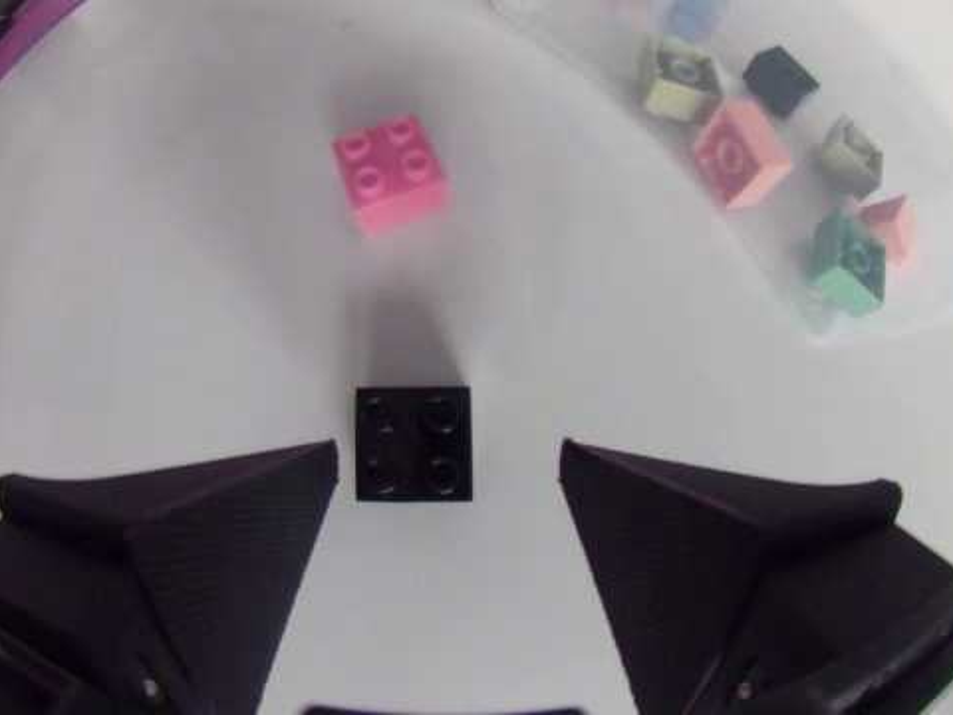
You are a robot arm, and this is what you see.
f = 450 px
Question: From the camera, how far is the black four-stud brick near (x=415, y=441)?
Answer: around 11.6 centimeters

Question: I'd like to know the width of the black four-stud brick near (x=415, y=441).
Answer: around 3.0 centimeters

